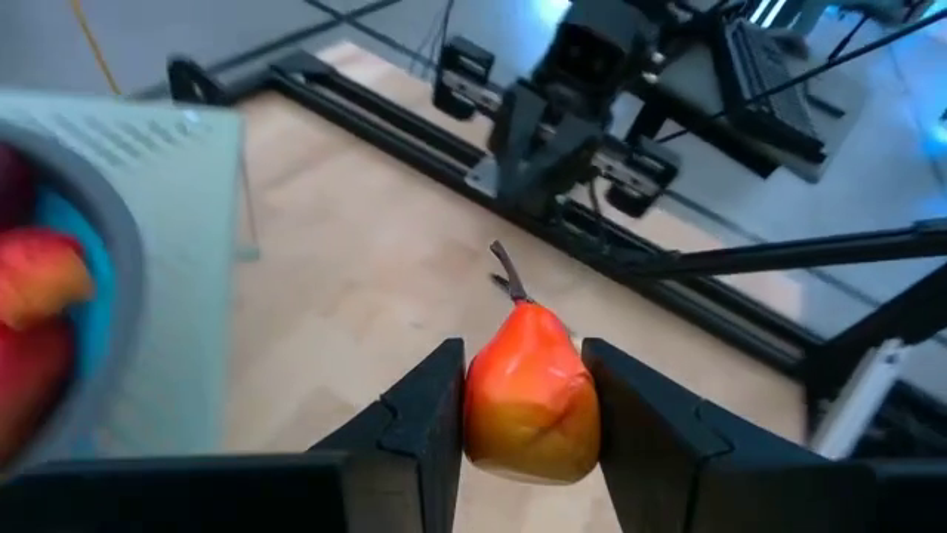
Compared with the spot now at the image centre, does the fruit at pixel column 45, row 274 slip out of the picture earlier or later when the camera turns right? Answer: Earlier.
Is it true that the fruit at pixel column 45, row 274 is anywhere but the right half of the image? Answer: Yes.
